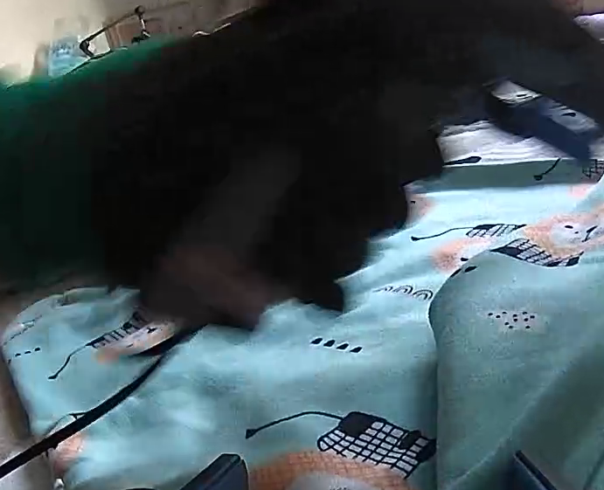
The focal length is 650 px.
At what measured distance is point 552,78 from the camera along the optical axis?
0.181 metres

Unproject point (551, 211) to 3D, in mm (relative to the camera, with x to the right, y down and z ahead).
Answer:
(143, -21, 357)

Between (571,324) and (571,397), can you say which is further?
(571,324)

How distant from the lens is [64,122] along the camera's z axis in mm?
179

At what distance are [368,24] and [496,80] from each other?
4.4 cm

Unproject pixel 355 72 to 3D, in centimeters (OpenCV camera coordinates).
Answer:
(1.4, -4.8, 17.6)

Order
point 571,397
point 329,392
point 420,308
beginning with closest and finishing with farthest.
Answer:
point 571,397
point 329,392
point 420,308

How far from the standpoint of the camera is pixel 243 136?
0.584 feet

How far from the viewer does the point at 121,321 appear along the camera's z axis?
408 millimetres

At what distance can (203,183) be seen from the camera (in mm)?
181

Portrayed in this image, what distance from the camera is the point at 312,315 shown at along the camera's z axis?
0.312 m

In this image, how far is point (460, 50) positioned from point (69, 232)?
126 millimetres

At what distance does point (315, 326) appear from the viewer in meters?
0.298

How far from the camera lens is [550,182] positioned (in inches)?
16.14

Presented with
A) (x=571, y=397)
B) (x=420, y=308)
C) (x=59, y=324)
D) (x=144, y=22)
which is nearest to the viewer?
(x=571, y=397)

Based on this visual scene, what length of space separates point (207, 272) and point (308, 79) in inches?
2.42

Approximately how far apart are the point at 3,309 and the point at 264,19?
1.726 ft

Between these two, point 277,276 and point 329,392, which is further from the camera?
point 329,392

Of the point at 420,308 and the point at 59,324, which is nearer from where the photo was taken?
the point at 420,308

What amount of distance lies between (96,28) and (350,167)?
214.5 centimetres

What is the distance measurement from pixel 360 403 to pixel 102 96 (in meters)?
0.134

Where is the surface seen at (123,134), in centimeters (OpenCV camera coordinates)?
(-5.0, -3.1, 17.7)

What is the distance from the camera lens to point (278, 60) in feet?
0.565
